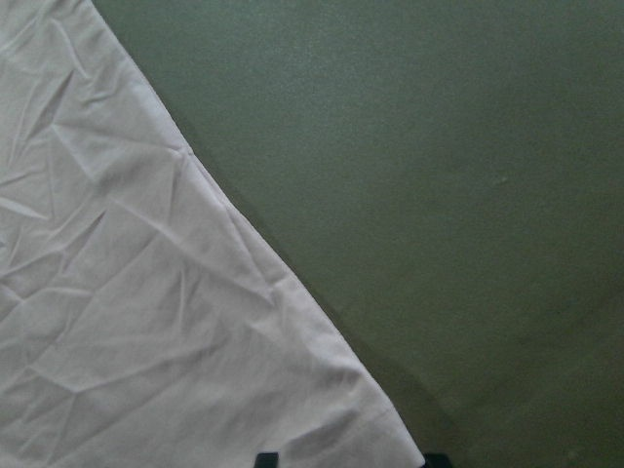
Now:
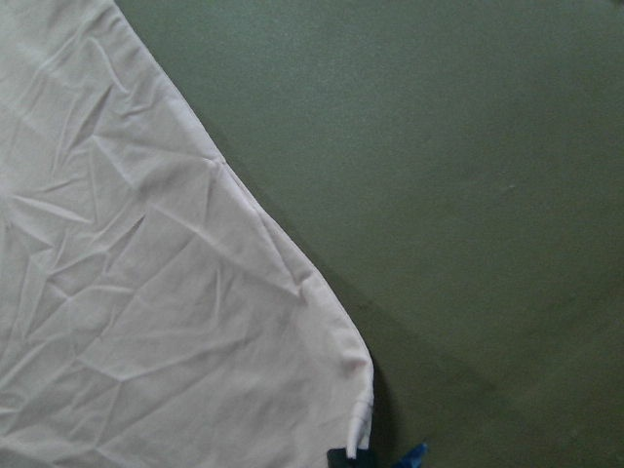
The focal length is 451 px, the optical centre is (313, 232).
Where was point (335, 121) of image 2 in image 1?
[312, 108]
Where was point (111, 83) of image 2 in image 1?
[73, 68]
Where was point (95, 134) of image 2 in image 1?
[54, 122]
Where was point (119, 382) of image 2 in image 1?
[73, 394]
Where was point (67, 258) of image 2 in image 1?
[22, 258]
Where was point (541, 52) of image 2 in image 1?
[536, 32]
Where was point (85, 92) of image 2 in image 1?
[45, 77]
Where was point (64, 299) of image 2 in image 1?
[17, 302]
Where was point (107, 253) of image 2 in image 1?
[64, 251]
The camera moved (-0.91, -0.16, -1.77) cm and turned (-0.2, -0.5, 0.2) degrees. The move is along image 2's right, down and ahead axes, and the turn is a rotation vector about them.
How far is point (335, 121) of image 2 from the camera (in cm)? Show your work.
In image 1: (312, 108)
Lens distortion: small
Corrected for the turn = (312, 108) rotated by (0.2, 0.5, -0.2) degrees = (316, 106)
Disparity in x = 316 - 335 = -19 px
Pixels from centre = 316 - 313 = 3 px
Depth = (focal length × move right - pixels from centre × move ahead) / disparity = (451 × (-0.91) - 3 × (-1.77)) / (-19) = (-410.41 - (-5.31)) / (-19) = -405.1 / (-19) = 21.3 cm
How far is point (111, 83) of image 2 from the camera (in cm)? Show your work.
In image 1: (73, 68)
Lens distortion: small
Corrected for the turn = (73, 68) rotated by (0.2, 0.5, -0.2) degrees = (77, 68)
Disparity in x = 77 - 111 = -34 px
Pixels from centre = 77 - 313 = -236 px
Depth = (focal length × move right - pixels from centre × move ahead) / disparity = (451 × (-0.91) - (-236) × (-1.77)) / (-34) = (-410.41 - 417.72) / (-34) = -828.13 / (-34) = 24.4 cm
